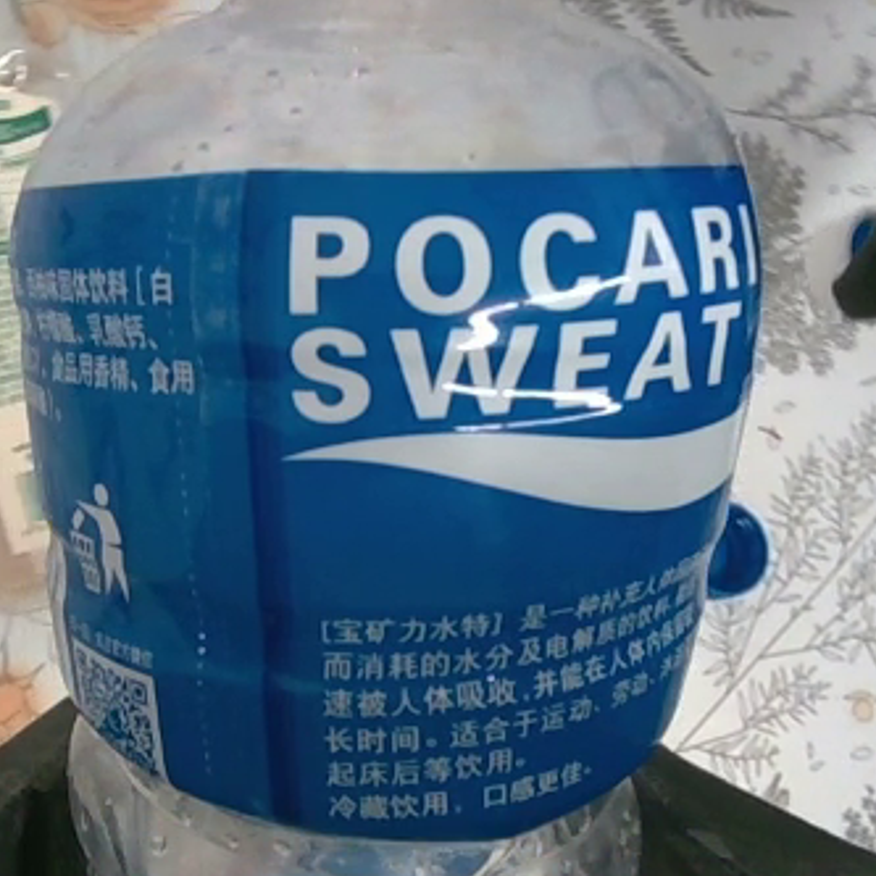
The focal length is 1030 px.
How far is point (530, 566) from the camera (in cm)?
6.9
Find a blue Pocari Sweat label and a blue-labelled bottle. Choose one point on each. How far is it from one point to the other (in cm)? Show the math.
Blue Pocari Sweat label: pixel (385, 438), depth ≈ 6.5 cm
Blue-labelled bottle: pixel (390, 272), depth ≈ 6.3 cm
Gap in the image plane ≈ 1.0 cm
Depth gap = 6.5 − 6.3 = 0.2 cm
Distance = √(gap in the image plane² + depth gap²) = √(1.0² + 0.2²) = 1.0 cm
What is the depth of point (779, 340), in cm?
35.3
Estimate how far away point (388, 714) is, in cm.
7.1
